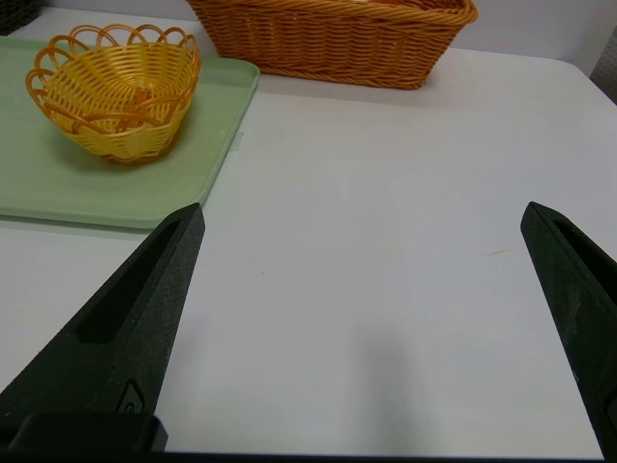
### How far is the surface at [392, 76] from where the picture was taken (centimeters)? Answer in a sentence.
The camera sees the surface at [392, 76] at a depth of 43.8 cm.

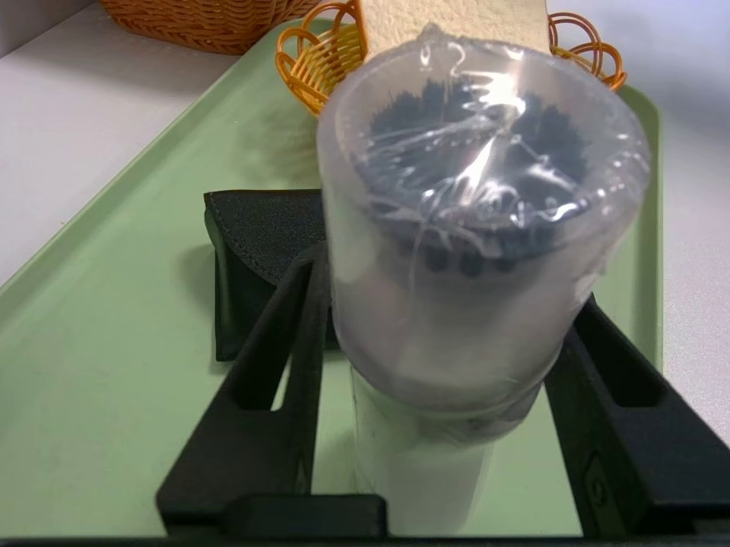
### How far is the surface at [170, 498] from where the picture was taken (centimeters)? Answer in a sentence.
The camera sees the surface at [170, 498] at a depth of 7.2 cm.

